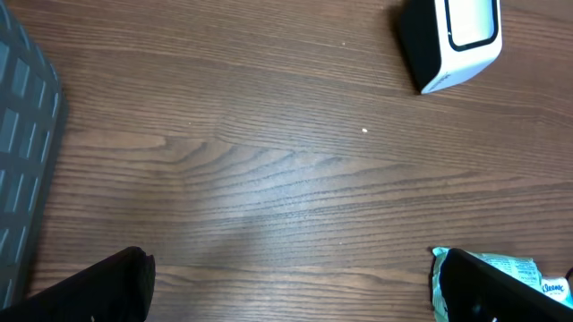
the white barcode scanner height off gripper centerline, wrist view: Up: 66 mm.
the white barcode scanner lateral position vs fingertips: Right: 172 mm.
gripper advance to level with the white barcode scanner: 264 mm.
